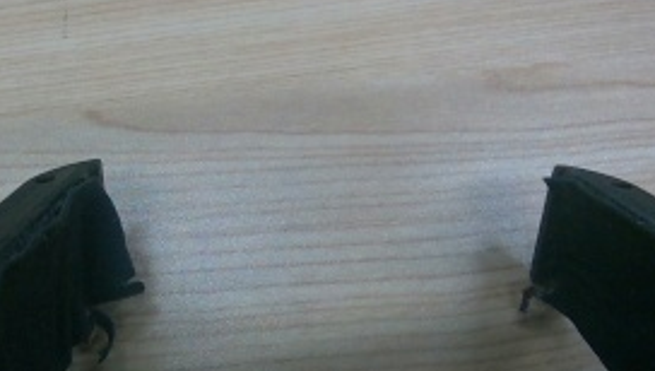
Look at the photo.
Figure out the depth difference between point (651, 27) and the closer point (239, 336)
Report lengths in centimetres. 4.2
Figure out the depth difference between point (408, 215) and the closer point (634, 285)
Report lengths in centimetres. 3.5
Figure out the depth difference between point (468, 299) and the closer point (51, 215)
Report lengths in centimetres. 3.5
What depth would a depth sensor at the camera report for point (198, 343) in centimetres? 9.7
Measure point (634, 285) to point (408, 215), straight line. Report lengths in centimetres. 4.4
